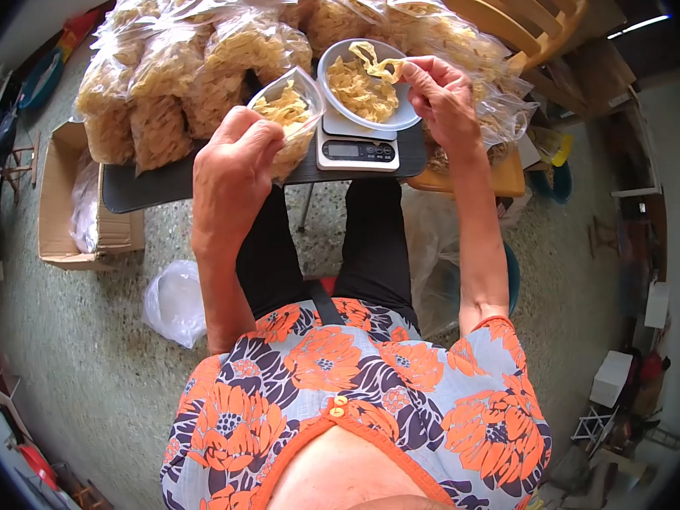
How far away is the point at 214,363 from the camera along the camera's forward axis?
0.881ft

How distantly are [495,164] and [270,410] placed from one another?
0.69 metres

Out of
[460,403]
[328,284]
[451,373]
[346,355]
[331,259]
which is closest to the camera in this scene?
[460,403]

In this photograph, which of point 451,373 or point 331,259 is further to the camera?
point 331,259

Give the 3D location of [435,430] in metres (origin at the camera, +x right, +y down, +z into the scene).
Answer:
(0.087, 0.162, 0.188)

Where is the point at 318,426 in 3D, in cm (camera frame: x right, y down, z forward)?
(-1.8, 14.2, 18.2)

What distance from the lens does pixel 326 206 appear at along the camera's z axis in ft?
3.04

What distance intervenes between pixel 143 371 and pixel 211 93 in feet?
3.62

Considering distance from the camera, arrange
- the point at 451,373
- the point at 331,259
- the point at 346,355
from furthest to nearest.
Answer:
1. the point at 331,259
2. the point at 346,355
3. the point at 451,373

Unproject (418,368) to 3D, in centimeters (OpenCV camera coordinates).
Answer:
(9.6, 14.1, 29.1)

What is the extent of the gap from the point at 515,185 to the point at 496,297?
1.669ft

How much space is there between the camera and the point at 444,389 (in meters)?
0.24

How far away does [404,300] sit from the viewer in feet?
1.62

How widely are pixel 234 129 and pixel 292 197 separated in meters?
0.72

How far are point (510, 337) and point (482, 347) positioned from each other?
3.8 centimetres

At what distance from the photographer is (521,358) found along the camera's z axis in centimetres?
24.3

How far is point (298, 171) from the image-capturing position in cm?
39.6

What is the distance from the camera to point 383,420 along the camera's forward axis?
7.57 inches

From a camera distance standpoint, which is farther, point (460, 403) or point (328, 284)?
point (328, 284)

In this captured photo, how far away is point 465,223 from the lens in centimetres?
31.2

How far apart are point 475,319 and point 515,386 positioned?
5.31 inches

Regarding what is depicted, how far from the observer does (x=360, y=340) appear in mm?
298

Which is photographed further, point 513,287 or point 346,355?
point 513,287
